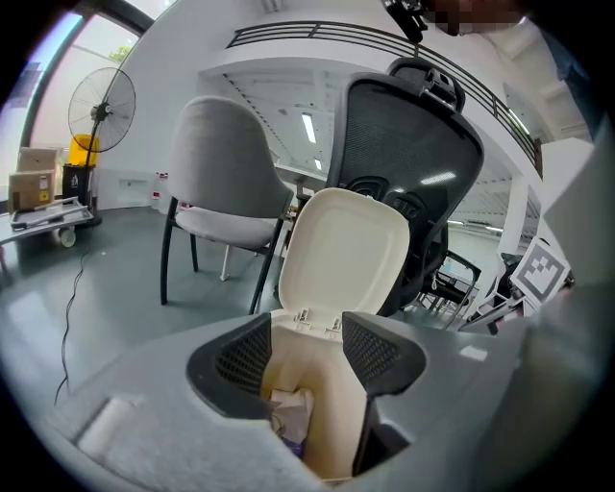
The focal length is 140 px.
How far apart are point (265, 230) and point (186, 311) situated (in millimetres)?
547

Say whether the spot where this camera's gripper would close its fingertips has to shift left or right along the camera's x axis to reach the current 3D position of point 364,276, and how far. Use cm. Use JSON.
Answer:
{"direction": "right", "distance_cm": 9.1}

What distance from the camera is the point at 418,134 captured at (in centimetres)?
29.0

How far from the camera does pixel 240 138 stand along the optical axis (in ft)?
0.89

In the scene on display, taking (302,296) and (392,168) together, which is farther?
(392,168)

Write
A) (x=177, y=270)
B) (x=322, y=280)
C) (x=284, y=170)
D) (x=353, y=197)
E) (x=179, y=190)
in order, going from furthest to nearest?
(x=177, y=270), (x=284, y=170), (x=179, y=190), (x=322, y=280), (x=353, y=197)

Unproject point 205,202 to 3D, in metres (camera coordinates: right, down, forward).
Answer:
(-0.268, -0.109, 0.327)

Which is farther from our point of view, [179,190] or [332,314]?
[179,190]

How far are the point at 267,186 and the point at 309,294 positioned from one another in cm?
31.1

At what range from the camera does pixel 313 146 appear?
4331mm

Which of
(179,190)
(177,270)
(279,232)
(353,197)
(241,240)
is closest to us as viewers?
(353,197)

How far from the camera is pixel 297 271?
240mm

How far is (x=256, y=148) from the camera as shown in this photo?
11.91 inches

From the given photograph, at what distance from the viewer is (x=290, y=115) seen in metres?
2.85

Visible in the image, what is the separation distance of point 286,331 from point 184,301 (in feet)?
2.25

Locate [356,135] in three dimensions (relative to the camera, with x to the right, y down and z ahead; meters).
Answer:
(0.133, -0.300, 0.334)

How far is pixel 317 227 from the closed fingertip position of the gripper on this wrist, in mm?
142

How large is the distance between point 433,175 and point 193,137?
2.165ft

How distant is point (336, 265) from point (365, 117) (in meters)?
0.40

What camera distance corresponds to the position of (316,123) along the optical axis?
9.580 feet

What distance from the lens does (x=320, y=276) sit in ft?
0.81

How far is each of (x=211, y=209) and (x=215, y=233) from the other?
13.7cm

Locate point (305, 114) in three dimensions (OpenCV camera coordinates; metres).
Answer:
(-0.051, -2.504, 2.268)

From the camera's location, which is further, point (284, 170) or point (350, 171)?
point (284, 170)

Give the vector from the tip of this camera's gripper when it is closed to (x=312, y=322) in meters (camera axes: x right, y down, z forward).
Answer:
(0.001, 0.094, 0.142)

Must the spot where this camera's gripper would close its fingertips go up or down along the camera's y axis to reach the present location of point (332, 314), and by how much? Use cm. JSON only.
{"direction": "down", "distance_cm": 8.1}

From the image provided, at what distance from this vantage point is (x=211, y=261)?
1.00 metres
